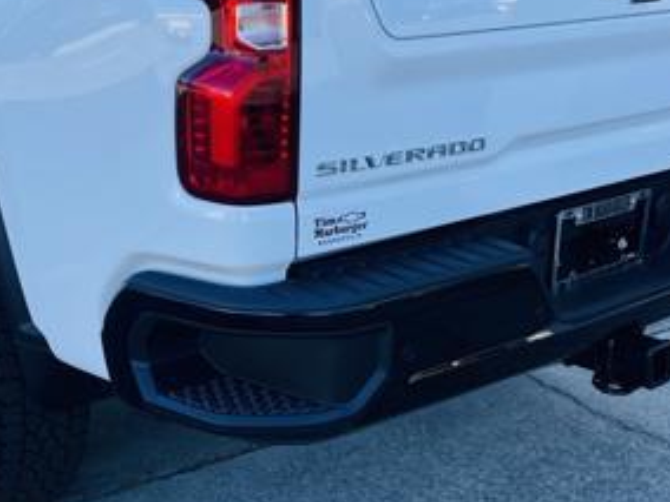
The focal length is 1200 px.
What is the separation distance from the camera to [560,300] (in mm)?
2791

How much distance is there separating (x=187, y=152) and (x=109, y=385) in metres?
0.68

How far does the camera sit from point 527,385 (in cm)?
421

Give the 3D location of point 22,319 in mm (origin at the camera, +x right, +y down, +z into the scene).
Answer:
(-696, 155, 2635)

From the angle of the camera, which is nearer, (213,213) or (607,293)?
(213,213)

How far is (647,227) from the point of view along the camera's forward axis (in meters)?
3.11

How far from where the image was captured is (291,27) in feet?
6.98

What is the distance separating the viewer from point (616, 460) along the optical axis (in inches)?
146

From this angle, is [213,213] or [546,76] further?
[546,76]

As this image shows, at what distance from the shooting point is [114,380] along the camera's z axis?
93.7 inches

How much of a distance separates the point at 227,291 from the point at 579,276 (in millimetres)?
1034

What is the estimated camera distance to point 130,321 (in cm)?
231

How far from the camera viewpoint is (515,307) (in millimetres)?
2510

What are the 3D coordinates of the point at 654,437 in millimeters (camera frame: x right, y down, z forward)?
(959, 559, 3875)

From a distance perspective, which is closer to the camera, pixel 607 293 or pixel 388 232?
pixel 388 232

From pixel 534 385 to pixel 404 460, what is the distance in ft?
2.53

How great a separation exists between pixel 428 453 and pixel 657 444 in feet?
2.31

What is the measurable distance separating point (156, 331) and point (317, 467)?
4.18ft

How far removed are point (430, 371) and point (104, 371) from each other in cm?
64

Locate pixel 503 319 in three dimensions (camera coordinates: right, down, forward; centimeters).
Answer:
(33, 13, 249)

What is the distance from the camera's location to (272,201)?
2182 millimetres
